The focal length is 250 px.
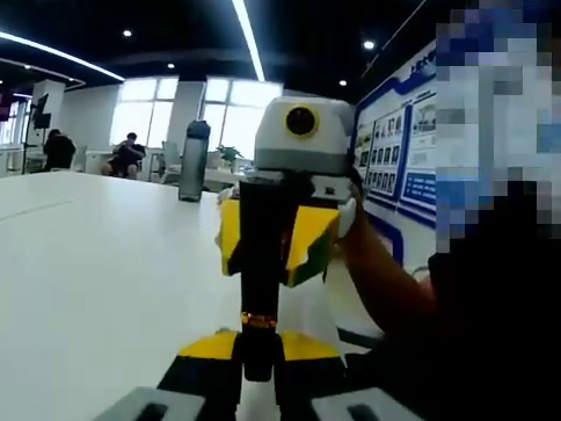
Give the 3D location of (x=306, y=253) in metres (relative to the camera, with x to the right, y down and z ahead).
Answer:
(0.012, 0.020, 0.112)

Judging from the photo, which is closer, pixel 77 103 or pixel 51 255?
pixel 51 255

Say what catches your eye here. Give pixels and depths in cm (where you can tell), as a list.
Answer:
- white table [33, 294]
- slim black lipstick [257, 282]: 9.5 cm
- dark bottle [192, 158]: 64.4 cm

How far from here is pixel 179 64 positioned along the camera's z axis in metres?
3.941

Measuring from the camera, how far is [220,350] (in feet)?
0.279

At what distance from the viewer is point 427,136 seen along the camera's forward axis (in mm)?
1832

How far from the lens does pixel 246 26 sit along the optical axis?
7.396 ft

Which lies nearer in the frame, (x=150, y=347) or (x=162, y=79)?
(x=150, y=347)

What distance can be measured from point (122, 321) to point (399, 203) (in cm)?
249.3

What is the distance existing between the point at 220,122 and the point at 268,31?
218.8 centimetres

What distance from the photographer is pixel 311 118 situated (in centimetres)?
18.8

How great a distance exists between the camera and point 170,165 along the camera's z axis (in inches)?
98.04

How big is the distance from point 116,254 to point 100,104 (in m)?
6.154

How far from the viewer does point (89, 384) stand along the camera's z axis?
8.7 centimetres

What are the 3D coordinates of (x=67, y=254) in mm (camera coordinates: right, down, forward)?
(-273, 57, 223)

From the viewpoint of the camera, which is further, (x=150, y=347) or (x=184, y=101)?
(x=184, y=101)

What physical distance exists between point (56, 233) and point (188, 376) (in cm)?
37.5

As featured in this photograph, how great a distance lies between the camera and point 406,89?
86.43 inches
